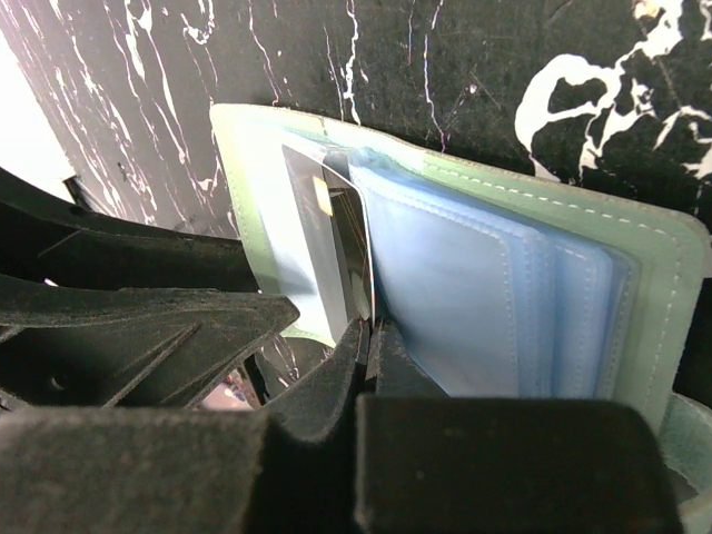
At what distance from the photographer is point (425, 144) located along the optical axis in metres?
0.113

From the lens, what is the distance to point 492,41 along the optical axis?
8.7cm

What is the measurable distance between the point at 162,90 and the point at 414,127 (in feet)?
0.530

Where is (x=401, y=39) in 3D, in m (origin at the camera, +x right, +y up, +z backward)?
(0.010, 0.049, -0.104)

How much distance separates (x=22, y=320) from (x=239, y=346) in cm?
6.7

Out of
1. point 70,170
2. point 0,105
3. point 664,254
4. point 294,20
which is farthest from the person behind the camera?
point 70,170

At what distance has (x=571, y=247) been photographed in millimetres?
82

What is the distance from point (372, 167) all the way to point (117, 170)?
1.106ft

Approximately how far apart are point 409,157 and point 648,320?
6.2 cm

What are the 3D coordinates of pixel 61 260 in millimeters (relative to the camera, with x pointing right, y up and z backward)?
(-108, 2, -187)

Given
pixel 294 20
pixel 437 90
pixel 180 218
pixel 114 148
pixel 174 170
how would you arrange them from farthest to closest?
pixel 114 148 → pixel 180 218 → pixel 174 170 → pixel 294 20 → pixel 437 90

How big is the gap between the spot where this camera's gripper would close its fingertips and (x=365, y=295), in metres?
0.011

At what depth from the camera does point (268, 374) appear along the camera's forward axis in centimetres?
36.5

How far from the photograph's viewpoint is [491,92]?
0.303 feet

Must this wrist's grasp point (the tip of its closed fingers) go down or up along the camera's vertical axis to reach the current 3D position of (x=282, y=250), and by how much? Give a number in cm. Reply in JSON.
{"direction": "up", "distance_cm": 2.5}

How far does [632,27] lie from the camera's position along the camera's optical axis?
2.67 inches

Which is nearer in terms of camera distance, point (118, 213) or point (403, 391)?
point (403, 391)

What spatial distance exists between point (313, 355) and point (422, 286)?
0.481ft

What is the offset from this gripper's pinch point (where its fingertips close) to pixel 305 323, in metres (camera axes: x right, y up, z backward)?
(-0.026, -0.004, -0.056)

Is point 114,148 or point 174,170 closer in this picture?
point 174,170

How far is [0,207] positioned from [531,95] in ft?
0.580

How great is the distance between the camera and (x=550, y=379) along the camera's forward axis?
9.9 centimetres

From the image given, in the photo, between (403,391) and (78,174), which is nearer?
(403,391)

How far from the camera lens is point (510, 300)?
0.317 ft

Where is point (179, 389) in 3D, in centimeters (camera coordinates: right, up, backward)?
(-6.4, -4.5, -18.2)

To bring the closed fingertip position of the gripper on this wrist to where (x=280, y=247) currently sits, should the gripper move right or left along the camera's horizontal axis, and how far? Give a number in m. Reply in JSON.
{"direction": "left", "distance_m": 0.033}

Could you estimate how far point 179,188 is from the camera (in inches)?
11.17
